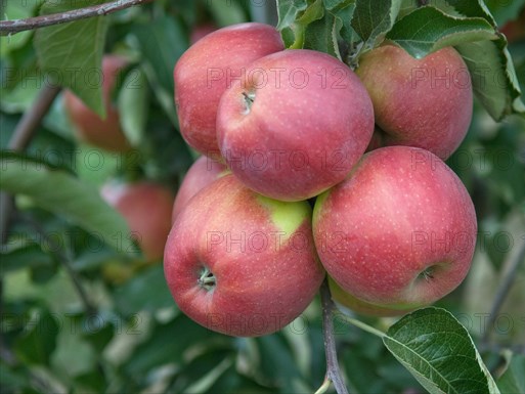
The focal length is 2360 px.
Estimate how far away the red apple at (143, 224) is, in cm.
158.7
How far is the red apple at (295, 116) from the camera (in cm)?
106.0
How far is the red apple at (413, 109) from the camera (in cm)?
109.5
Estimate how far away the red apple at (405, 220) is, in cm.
106.8
